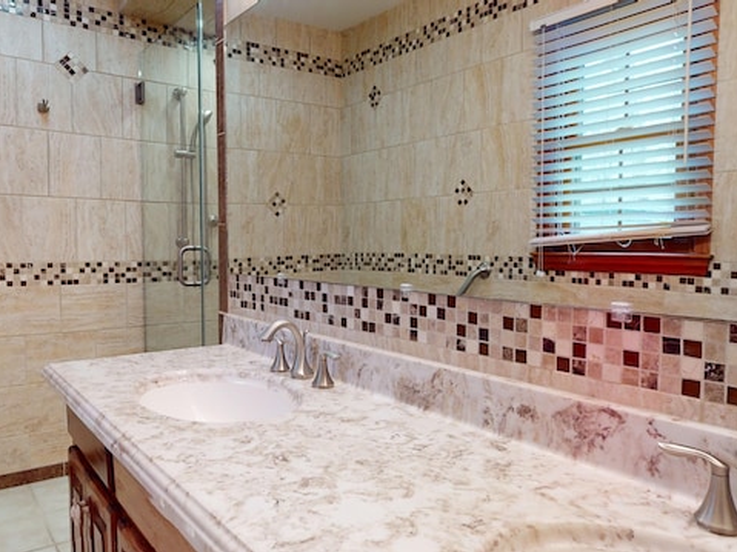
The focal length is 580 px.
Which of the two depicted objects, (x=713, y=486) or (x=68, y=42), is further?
(x=68, y=42)

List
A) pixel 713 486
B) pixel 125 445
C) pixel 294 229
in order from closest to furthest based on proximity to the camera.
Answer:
pixel 713 486 → pixel 125 445 → pixel 294 229

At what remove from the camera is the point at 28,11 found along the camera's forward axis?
2.59 metres

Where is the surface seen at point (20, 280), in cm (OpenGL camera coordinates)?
(-161, -2, -264)

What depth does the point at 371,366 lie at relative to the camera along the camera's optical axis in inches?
53.2

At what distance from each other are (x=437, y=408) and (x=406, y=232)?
425 millimetres

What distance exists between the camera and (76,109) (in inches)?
108

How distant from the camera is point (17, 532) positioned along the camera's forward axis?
2.30 meters

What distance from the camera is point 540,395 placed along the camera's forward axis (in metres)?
1.00

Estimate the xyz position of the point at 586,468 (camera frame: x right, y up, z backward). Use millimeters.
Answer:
(339, -299, -914)

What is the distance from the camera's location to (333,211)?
164 cm

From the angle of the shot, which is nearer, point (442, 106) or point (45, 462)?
point (442, 106)

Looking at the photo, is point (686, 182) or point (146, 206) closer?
point (686, 182)

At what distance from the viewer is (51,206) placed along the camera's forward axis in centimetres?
269

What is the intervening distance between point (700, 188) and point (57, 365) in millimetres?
1589

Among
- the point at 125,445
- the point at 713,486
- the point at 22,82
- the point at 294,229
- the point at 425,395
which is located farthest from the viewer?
the point at 22,82

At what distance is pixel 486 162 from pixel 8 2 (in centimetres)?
250

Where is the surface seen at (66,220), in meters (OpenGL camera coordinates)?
(-1.44, 0.26, -2.73)

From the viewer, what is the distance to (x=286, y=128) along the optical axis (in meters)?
1.85

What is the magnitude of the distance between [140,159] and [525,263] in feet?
7.96

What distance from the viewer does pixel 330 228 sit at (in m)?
1.65

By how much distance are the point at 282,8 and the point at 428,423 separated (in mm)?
1361

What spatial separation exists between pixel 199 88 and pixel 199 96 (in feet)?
0.10
